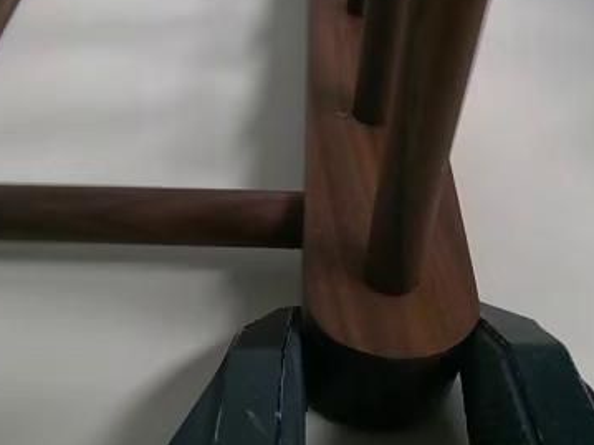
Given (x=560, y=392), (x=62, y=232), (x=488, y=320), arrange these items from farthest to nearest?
1. (x=62, y=232)
2. (x=488, y=320)
3. (x=560, y=392)

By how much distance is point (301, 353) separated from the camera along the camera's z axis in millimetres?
96

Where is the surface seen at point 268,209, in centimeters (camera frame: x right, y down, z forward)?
(-0.5, -0.2, 11.3)

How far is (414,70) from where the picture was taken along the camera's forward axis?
69 millimetres

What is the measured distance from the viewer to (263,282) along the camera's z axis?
0.11m

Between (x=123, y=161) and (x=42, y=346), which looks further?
(x=123, y=161)

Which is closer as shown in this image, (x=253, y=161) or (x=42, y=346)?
(x=42, y=346)

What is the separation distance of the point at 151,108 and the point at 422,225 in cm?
8.3

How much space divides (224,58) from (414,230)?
0.10m

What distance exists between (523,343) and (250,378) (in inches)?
1.34

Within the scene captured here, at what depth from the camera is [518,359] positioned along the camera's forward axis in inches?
3.02

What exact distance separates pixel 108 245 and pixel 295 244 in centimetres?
3.3

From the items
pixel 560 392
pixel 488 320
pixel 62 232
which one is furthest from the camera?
pixel 62 232

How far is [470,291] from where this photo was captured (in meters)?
0.09

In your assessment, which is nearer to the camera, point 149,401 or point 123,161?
point 149,401

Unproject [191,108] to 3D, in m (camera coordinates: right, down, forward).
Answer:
(-0.023, -0.025, 0.148)

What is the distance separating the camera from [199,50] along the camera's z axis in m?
0.17

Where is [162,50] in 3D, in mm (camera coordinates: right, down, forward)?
(-33, -42, 165)

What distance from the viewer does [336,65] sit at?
0.14 m

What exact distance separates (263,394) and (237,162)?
0.222 ft

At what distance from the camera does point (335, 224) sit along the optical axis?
0.10 m

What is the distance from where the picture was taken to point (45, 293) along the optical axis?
110 mm
